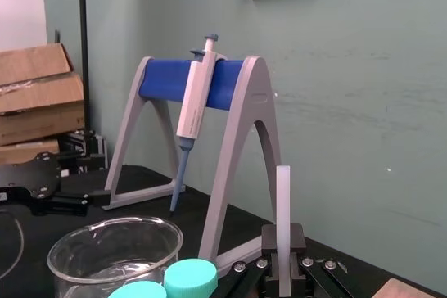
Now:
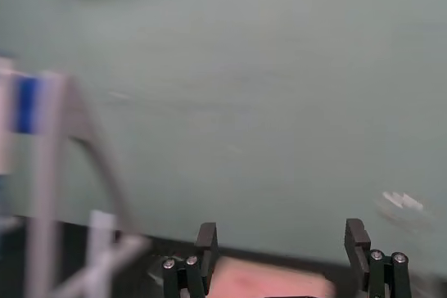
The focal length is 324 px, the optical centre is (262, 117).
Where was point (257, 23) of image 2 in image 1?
[437, 32]
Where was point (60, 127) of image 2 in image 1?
[247, 106]
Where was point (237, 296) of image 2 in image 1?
out of view
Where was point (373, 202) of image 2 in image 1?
out of view
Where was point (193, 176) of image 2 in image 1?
[333, 185]
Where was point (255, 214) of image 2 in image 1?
[397, 242]
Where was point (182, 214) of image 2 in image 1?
[314, 222]
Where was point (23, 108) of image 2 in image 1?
[218, 86]
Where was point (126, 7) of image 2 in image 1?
[297, 12]
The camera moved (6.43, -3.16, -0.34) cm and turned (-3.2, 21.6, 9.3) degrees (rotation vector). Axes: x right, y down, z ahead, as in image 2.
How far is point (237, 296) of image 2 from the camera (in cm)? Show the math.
Match in image 1: out of view, so can't triangulate
Estimated depth ≈ 30.6 cm
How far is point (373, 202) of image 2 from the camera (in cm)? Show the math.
Match in image 1: out of view, so can't triangulate
Estimated depth ≈ 64.9 cm
